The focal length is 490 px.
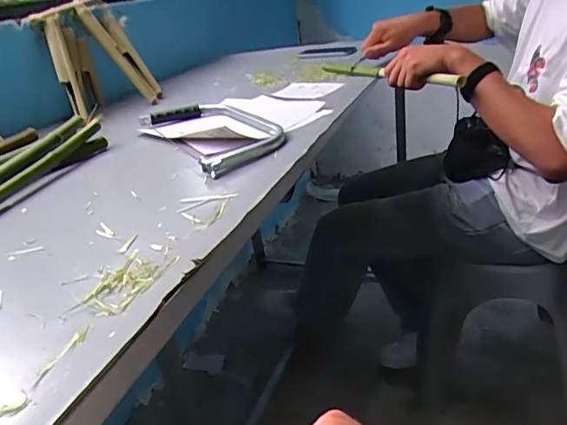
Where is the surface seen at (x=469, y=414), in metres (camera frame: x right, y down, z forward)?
(0.449, 0.488, 1.181)

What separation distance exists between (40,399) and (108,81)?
0.975m

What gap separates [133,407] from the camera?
1.343 meters

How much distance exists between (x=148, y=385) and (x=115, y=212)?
3.208 feet

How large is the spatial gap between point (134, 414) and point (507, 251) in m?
1.040

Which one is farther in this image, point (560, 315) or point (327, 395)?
point (327, 395)

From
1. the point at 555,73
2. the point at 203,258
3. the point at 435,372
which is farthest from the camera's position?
the point at 435,372

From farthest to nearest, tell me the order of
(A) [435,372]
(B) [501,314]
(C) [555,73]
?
(B) [501,314], (A) [435,372], (C) [555,73]

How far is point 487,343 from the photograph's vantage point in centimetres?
132.1

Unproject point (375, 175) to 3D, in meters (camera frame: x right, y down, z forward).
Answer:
(0.248, -0.099, 1.317)

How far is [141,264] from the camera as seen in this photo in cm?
44.7

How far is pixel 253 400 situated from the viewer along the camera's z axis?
4.360 ft

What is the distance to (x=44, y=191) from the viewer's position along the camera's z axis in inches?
27.08

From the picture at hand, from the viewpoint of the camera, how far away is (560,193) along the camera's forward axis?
0.883 meters

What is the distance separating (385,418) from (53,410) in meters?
1.094

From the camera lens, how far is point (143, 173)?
2.240 feet

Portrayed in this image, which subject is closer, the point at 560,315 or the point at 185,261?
the point at 185,261

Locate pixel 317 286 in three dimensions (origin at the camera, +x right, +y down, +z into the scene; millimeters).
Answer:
(92, 202, 1332)

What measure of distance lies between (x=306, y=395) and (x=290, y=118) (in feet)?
2.467

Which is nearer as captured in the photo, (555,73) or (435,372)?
(555,73)

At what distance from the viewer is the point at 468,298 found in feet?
3.406

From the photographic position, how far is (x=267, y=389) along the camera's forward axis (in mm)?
1305

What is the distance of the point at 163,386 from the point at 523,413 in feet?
3.128
